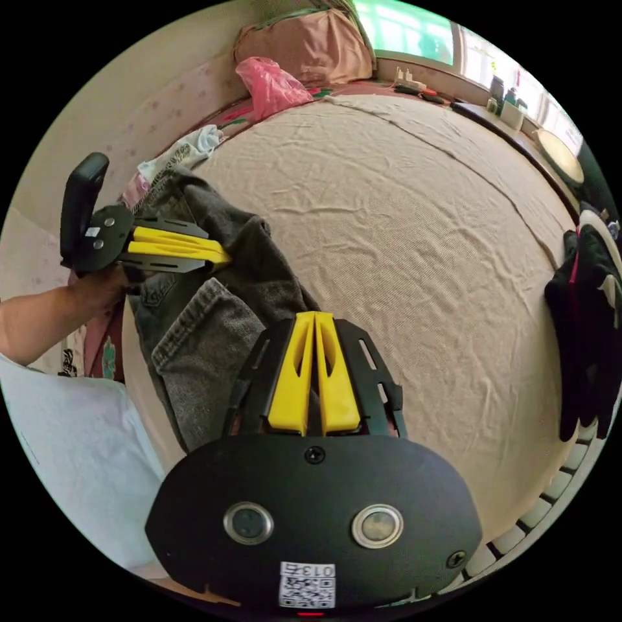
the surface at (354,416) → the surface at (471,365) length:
7 in
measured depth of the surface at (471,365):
5 in
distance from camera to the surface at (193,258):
6 in
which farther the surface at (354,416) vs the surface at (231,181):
the surface at (231,181)
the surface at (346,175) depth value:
8 in
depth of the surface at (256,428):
2 in
